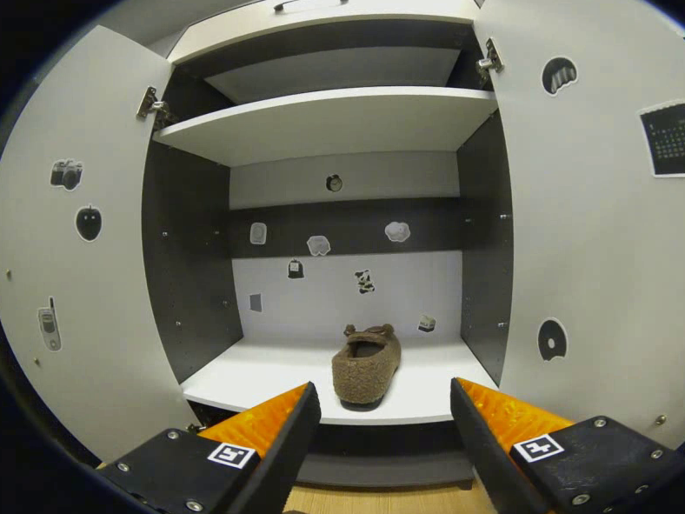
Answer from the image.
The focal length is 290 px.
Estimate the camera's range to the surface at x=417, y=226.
54.5 centimeters, roughly.
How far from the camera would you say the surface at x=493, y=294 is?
35.8 centimeters or so.
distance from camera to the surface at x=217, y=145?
42.8 centimeters.
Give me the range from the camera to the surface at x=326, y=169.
55.9 centimeters, roughly.
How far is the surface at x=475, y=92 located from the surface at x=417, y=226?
approx 32.6 centimeters
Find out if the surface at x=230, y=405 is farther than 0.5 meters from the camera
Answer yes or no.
No
